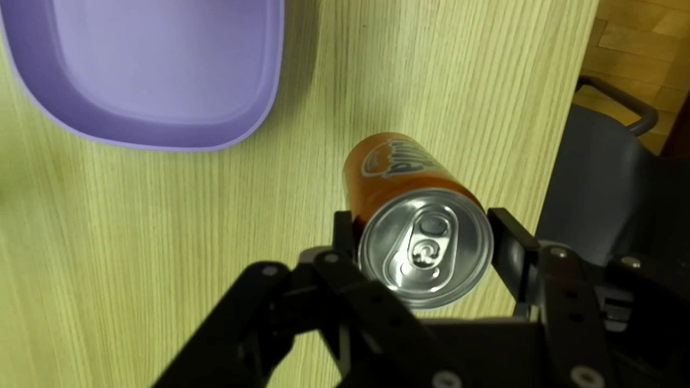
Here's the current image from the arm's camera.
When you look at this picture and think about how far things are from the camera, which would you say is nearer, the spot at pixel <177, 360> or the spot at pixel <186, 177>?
That would be the spot at pixel <177, 360>.
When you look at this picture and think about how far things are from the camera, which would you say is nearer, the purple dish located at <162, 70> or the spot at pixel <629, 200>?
That would be the purple dish located at <162, 70>.
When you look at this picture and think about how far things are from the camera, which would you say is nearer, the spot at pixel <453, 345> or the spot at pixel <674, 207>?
That would be the spot at pixel <453, 345>.
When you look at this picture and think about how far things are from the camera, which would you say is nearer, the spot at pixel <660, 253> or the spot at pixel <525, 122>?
That would be the spot at pixel <525, 122>.
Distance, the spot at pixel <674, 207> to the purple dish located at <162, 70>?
Estimated: 27.4 inches.
